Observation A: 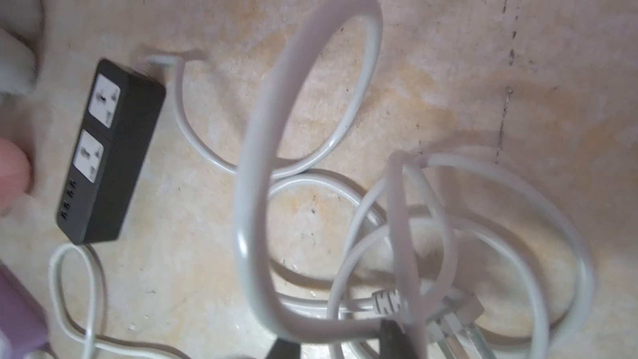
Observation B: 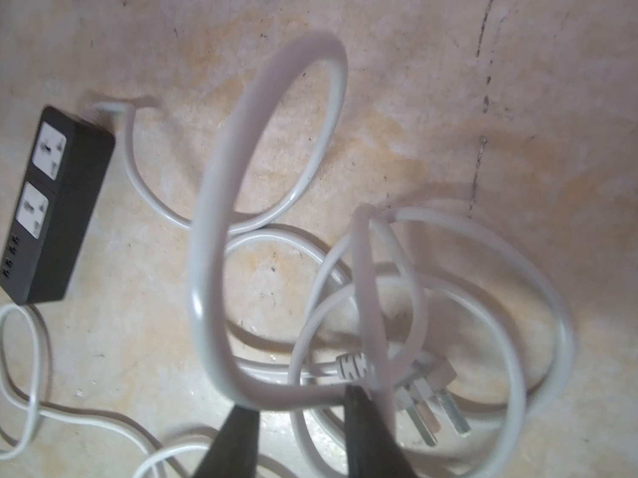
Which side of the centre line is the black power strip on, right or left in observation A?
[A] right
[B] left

[B]

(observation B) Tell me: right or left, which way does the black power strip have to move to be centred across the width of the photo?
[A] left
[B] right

[B]

